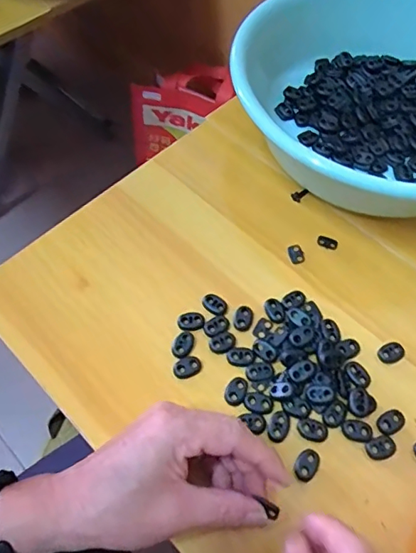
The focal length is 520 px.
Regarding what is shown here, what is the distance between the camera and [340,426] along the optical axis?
15.86 inches

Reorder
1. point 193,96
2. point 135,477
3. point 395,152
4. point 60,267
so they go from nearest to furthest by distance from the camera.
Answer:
point 135,477
point 60,267
point 395,152
point 193,96

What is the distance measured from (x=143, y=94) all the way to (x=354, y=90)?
1.436 feet

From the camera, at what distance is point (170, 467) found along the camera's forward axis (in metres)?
0.33

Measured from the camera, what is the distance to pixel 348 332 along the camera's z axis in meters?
0.44

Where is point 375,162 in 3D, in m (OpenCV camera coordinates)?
(0.169, -0.115, 0.516)

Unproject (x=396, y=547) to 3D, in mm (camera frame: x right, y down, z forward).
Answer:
(125, 179, 368)

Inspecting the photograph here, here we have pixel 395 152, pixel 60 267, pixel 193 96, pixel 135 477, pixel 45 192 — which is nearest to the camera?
pixel 135 477

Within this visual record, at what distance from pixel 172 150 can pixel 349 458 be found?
331 mm

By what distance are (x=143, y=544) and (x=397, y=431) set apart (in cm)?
19.8

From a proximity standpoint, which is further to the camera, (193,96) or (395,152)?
(193,96)

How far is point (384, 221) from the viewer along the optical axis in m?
0.50

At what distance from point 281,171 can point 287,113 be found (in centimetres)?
8.1

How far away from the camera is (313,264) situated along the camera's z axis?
471 millimetres

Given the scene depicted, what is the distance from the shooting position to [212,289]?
45.3 cm

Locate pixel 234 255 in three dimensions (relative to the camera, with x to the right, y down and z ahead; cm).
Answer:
(2.4, -1.9, 47.2)

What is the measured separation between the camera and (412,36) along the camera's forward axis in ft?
1.80

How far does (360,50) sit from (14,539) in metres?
0.56

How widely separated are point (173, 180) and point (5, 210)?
0.66m

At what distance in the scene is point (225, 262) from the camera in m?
0.47

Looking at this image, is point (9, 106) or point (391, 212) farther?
point (9, 106)

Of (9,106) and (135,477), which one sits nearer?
(135,477)

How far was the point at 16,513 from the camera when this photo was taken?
0.33 metres
